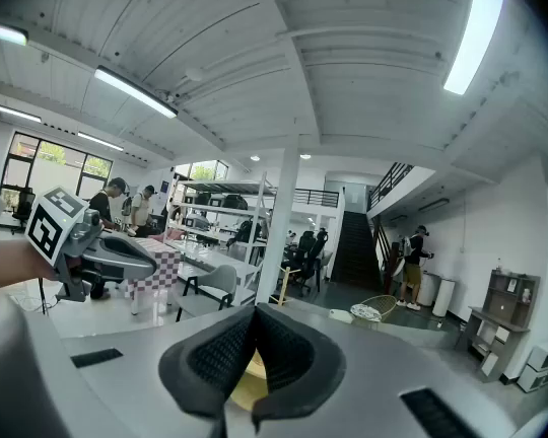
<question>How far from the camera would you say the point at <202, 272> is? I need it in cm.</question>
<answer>It's about 294.8 cm away.</answer>
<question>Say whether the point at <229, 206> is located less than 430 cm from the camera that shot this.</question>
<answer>yes</answer>
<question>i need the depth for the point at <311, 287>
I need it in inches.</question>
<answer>Close to 113.3 in.</answer>
